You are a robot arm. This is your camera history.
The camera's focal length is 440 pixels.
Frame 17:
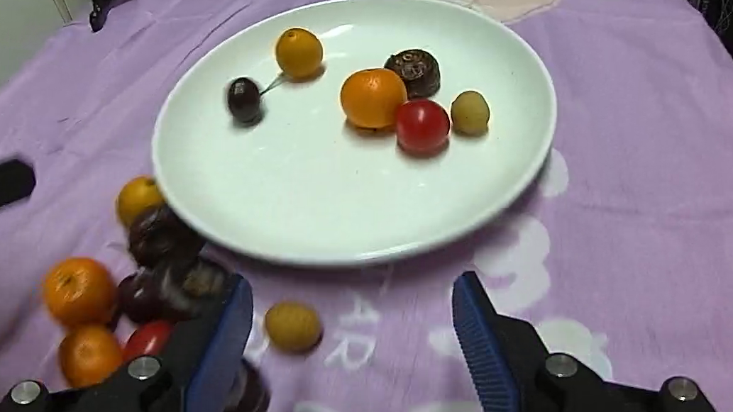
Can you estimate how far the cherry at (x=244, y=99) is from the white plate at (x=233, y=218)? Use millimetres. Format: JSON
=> {"answer_mm": 87}
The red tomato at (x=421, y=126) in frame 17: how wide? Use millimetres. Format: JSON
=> {"answer_mm": 32}
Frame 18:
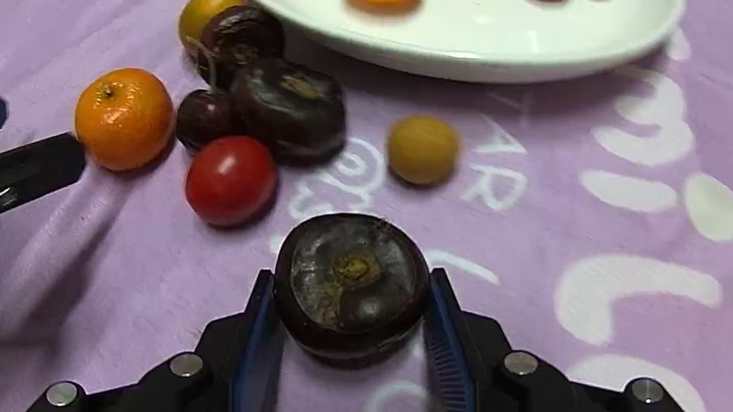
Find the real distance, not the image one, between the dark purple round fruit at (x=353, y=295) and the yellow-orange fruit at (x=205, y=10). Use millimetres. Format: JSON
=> {"answer_mm": 151}
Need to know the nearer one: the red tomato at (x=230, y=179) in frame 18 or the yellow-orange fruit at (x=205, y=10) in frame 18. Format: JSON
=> {"answer": "red tomato"}
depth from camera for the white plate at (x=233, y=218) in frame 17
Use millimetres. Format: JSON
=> {"answer_mm": 241}
